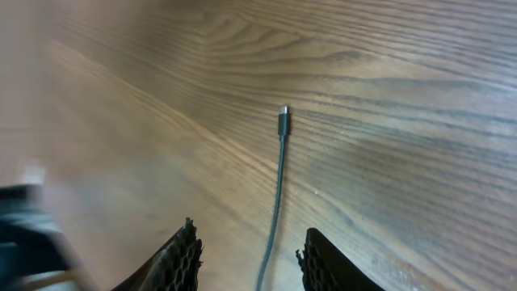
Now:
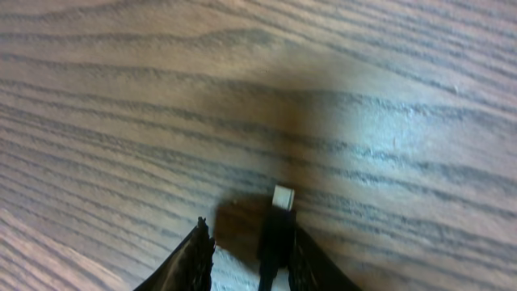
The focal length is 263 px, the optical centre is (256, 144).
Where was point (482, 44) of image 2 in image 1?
[472, 47]
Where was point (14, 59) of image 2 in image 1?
[238, 74]
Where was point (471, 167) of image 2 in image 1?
[464, 111]
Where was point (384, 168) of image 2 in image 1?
[417, 114]
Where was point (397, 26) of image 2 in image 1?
[425, 42]
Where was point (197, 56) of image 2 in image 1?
[323, 66]
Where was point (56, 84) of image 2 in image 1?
[257, 84]
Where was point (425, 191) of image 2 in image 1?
[439, 124]
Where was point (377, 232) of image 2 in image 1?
[413, 145]
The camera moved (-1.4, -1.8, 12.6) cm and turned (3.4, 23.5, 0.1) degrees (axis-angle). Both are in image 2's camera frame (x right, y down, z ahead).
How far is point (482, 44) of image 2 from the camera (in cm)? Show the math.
Match in image 1: (472, 47)
Lens distortion: small
With the camera's turn undone = (472, 47) rotated by (-3.4, -23.5, -0.1) degrees = (329, 81)
Shift in x = 329 - 482 = -153 px
Pixels from centre = 329 - 256 = 73 px
Depth = (focal length * move right - pixels from centre * move ahead) / shift = (263 * (-1.4) - 73 * 12.6) / (-153) = (-368.2 - 919.8) / (-153) = -1288 / (-153) = 8.4 cm
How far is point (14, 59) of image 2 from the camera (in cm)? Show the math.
Match in image 1: (238, 74)
Lens distortion: small
With the camera's turn undone = (238, 74) rotated by (-3.4, -23.5, -0.1) degrees = (121, 83)
Shift in x = 121 - 14 = 107 px
Pixels from centre = 121 - 256 = -135 px
Depth = (focal length * move right - pixels from centre * move ahead) / shift = (263 * (-1.4) - (-135) * 12.6) / 107 = (-368.2 - (-1701)) / 107 = 1332.8 / 107 = 12.5 cm
